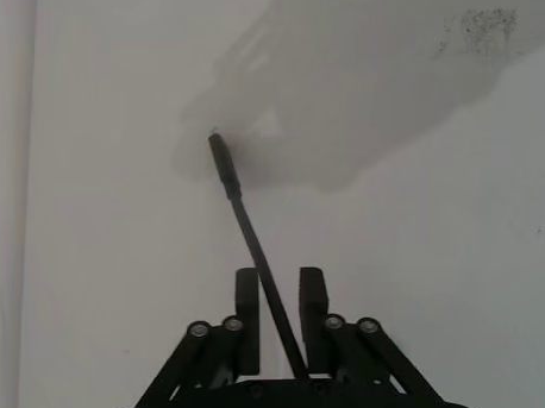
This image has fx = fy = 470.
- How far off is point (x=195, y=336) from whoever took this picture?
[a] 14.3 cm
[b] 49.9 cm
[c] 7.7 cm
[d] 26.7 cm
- [a] 14.3 cm
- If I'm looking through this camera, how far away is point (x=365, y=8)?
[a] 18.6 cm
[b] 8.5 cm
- [a] 18.6 cm
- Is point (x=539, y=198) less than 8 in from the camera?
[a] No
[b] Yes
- [b] Yes
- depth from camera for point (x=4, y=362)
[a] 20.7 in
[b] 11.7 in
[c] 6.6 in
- [b] 11.7 in
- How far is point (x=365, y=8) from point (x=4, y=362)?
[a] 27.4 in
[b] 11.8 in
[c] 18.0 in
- [b] 11.8 in
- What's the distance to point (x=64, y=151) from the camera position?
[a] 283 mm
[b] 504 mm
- [a] 283 mm
